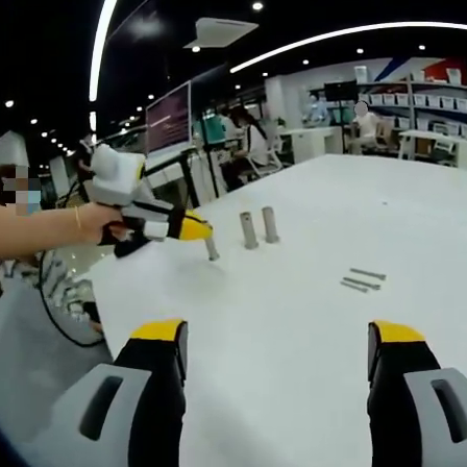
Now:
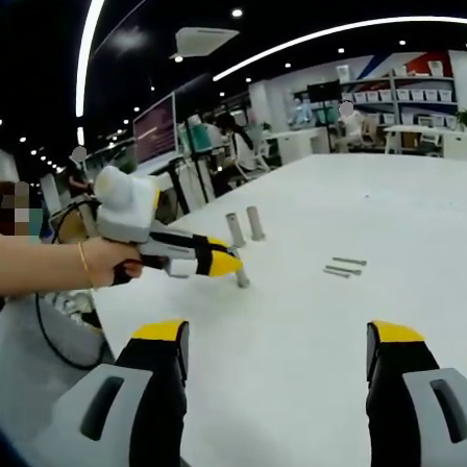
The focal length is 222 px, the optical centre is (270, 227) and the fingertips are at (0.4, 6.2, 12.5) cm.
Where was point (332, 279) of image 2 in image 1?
[349, 292]
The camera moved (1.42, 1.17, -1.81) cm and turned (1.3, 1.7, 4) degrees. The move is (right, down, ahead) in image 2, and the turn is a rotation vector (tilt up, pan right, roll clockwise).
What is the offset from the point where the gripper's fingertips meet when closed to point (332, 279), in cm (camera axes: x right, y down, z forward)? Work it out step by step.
In image 1: (349, 292)
Lens distortion: too large to triangulate
Depth ≈ 28.3 cm
Right of the camera ≈ 8.2 cm
Down from the camera ≈ 7.0 cm
Offset = (right, down, depth) - fingertips = (8.2, 7.0, 28.3) - (0.4, 6.2, 12.5) = (7.8, 0.8, 15.8) cm
Would the fingertips close on that exact spot? no
